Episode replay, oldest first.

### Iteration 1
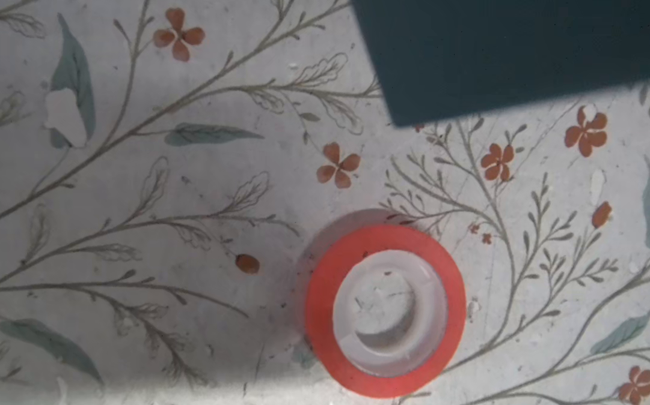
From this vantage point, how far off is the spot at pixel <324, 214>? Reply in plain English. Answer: That's 13.3cm.
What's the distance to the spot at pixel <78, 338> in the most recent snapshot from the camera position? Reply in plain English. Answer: Its depth is about 11.0cm.
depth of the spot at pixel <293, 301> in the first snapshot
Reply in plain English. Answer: Looks like 13.1cm.

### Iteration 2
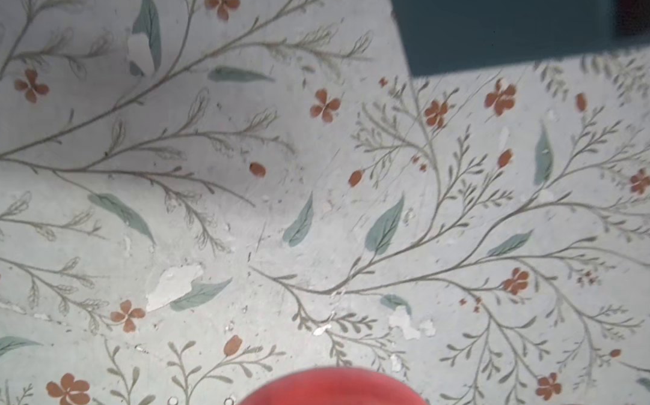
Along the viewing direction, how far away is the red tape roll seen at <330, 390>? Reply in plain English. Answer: Its depth is about 7.8cm.
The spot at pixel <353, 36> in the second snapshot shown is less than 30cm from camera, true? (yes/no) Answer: yes
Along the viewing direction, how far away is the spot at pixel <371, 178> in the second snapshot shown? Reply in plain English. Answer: 20.7cm, roughly.
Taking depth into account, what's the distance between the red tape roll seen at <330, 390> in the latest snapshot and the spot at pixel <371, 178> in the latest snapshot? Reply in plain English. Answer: The distance is about 13.8cm.
